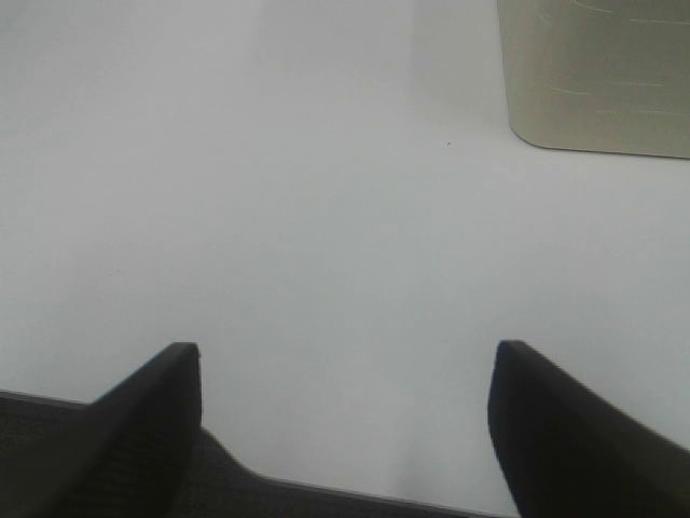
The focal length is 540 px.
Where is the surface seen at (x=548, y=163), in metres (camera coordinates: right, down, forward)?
(0.166, -0.063, 0.443)

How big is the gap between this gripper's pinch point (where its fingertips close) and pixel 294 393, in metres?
0.223

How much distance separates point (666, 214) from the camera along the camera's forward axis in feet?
1.364

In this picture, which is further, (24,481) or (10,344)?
(10,344)

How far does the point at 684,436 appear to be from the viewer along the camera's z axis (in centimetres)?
32.2

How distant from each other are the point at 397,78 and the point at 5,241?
344mm

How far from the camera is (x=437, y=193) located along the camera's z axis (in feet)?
1.388

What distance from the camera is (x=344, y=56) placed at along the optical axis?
514mm

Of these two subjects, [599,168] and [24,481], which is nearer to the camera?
[24,481]

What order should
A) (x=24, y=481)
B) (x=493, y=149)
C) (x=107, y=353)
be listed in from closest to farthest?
(x=24, y=481) < (x=107, y=353) < (x=493, y=149)

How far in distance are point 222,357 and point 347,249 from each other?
11.5 cm

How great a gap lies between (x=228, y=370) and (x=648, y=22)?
1.129 feet

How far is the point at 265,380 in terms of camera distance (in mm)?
336

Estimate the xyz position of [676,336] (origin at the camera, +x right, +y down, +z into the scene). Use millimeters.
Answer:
(218, 63, 359)

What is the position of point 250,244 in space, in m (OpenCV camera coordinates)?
(-0.069, 0.003, 0.392)

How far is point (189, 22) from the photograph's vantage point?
538mm

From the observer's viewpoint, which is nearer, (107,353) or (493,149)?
(107,353)

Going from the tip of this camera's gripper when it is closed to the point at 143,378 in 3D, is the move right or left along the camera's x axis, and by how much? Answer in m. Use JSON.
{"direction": "left", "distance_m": 0.036}

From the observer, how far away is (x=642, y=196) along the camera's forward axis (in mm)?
425

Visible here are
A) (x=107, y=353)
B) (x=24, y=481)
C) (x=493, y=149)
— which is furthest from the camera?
(x=493, y=149)

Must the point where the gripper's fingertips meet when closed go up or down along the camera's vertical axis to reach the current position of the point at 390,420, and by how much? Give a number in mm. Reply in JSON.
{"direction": "down", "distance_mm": 76}

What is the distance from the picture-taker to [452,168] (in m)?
0.438

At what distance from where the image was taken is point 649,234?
40.5cm

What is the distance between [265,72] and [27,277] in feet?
0.862

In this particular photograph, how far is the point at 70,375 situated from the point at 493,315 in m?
0.273

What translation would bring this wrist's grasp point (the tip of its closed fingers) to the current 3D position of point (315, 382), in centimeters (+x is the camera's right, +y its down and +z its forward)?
(-1.9, 5.7, 21.6)

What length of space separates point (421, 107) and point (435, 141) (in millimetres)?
43
